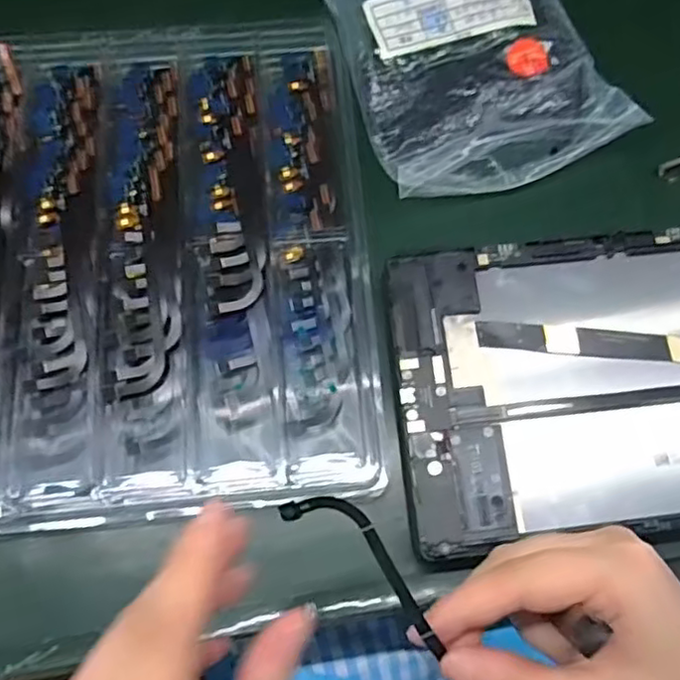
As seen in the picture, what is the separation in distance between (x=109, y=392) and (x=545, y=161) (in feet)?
0.851

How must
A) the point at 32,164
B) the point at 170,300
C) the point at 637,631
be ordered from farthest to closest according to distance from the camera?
the point at 32,164 → the point at 170,300 → the point at 637,631

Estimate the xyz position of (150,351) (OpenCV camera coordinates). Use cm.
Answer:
(-8.9, 0.7, 33.0)

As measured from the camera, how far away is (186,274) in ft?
1.133

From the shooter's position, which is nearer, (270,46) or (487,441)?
(487,441)

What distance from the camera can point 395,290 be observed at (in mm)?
326

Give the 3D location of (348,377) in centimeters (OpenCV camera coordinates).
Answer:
(0.6, 2.0, 32.9)

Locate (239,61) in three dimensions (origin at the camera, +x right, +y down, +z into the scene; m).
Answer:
(-0.054, -0.157, 0.399)

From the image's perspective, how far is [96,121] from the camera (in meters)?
0.387

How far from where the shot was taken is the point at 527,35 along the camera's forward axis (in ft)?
1.287

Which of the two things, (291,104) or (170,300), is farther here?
(291,104)

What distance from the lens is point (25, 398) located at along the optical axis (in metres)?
0.332

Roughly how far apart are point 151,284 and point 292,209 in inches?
3.24

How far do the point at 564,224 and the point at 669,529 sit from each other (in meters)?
0.180

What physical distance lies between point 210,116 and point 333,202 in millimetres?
84

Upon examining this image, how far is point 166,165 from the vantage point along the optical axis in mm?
372

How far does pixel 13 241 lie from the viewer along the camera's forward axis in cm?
35.7

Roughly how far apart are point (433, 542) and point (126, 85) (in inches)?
11.85

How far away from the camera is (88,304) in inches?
13.41

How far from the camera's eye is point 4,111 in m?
0.391

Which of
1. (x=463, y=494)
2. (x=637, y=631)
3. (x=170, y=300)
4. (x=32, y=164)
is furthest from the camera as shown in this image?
(x=32, y=164)

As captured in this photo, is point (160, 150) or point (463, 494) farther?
point (160, 150)
